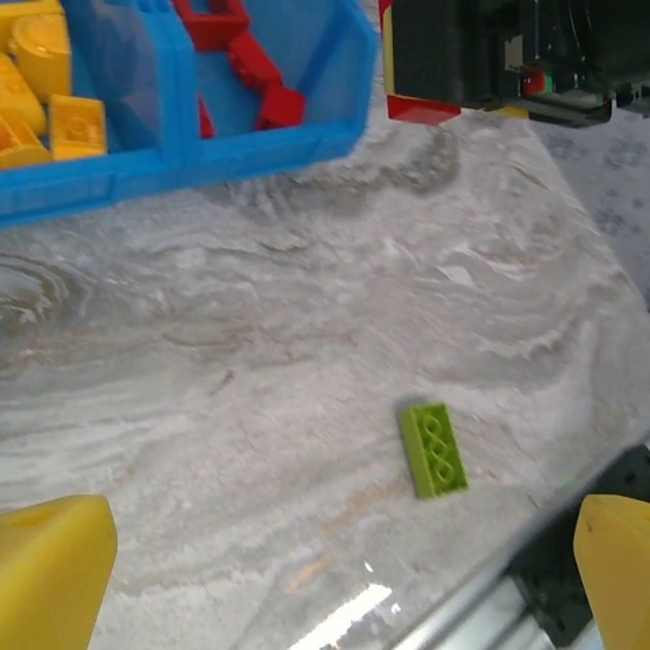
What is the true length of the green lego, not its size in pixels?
roughly 64 millimeters

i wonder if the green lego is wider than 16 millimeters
yes

